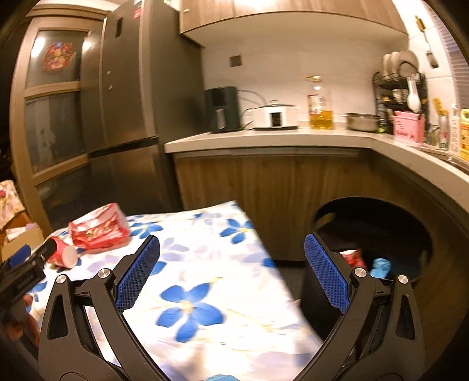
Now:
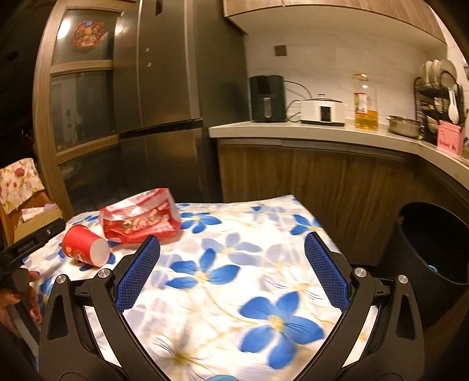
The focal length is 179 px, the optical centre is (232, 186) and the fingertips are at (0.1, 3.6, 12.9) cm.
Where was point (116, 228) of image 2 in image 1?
[81, 237]
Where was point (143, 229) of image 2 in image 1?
[100, 237]
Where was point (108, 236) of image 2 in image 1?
[75, 244]
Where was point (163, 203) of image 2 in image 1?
[113, 215]
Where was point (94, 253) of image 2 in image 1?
[66, 258]
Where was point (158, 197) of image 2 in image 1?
[110, 210]
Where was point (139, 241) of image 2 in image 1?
[99, 246]
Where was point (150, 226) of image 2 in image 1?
[105, 234]
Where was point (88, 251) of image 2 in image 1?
[60, 257]
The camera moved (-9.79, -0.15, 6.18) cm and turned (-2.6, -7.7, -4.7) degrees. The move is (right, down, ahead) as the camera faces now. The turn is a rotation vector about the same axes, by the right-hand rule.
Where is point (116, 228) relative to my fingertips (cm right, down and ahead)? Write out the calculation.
Same point in image 1: (81, 237)
Lens distortion: too large to triangulate
Depth by eye ≈ 26.3 cm
Right of the camera ≈ -20.6 cm
Down from the camera ≈ 7.5 cm
Offset = (right, down, depth) - fingertips = (-20.6, 7.5, 26.3) - (0.1, 3.6, 12.9) = (-20.7, 3.9, 13.4) cm
Is that point where the fingertips would close? no
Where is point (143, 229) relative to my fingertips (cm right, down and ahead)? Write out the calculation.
Same point in image 1: (100, 237)
Lens distortion: too large to triangulate
Depth by eye ≈ 28.3 cm
Right of the camera ≈ -15.8 cm
Down from the camera ≈ 7.7 cm
Offset = (right, down, depth) - fingertips = (-15.8, 7.7, 28.3) - (0.1, 3.6, 12.9) = (-15.9, 4.1, 15.4) cm
Is that point where the fingertips would close? no
